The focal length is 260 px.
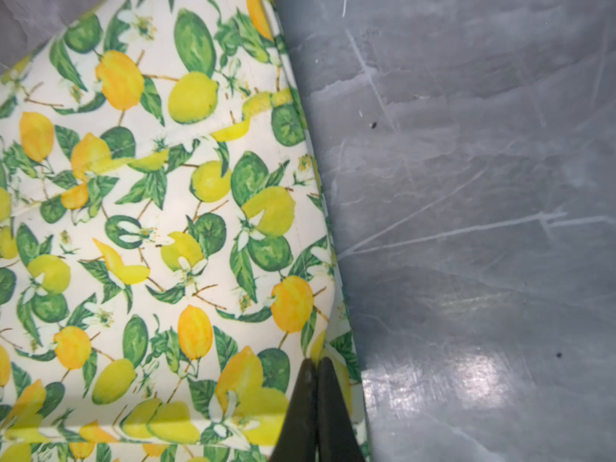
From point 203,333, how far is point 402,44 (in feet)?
0.523

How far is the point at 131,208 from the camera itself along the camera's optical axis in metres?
0.137

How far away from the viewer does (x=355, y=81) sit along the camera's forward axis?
12.0 centimetres

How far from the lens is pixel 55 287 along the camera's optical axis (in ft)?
0.500

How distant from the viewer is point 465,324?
111 mm

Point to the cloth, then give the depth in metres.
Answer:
[136,240], 0.139 metres

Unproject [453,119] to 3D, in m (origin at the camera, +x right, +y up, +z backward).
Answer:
(0.063, 0.045, -0.109)

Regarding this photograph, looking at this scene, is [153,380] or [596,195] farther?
[153,380]

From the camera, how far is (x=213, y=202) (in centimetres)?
12.9

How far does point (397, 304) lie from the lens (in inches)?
4.65

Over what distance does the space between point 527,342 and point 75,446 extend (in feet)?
0.820

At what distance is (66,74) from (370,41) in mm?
145

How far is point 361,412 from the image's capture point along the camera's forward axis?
0.392ft

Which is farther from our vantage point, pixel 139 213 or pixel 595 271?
pixel 139 213

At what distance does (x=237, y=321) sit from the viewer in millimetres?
128

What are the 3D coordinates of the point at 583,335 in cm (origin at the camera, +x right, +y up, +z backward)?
(10.9, -3.9, -10.0)

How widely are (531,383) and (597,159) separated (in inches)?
3.46
